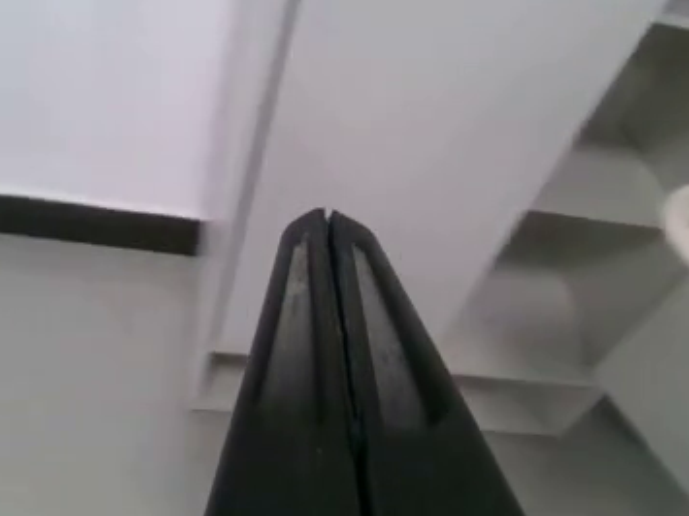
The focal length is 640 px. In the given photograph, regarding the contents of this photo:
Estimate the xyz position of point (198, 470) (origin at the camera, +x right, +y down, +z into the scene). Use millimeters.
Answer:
(-162, 235, 681)

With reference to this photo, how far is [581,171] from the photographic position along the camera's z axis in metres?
0.682

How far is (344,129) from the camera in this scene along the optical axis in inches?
17.45

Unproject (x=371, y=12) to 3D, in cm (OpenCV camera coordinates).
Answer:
(1.5, -14.8, 38.4)

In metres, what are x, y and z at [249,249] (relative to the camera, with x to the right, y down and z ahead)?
(-0.080, -0.008, 0.517)

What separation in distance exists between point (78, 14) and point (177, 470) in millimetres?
490

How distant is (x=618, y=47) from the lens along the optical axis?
0.430 metres

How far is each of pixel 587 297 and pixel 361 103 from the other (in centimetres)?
47.9

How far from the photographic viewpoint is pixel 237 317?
579 mm

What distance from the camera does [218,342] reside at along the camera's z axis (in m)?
0.609

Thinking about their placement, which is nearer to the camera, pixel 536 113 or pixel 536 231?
pixel 536 113

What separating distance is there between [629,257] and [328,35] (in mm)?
490

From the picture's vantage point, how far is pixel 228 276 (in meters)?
0.537

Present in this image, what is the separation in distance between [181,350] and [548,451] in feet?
1.602

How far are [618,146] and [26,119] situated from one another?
0.661 metres

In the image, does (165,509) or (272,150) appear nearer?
(272,150)

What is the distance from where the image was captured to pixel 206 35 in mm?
636

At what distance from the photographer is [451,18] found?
396mm

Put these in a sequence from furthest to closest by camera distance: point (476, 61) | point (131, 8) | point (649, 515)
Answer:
point (649, 515)
point (131, 8)
point (476, 61)

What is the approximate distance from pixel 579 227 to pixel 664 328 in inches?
7.52

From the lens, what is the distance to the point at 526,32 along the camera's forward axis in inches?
16.21

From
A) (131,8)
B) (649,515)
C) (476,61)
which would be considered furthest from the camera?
(649,515)

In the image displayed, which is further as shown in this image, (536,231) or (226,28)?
(536,231)
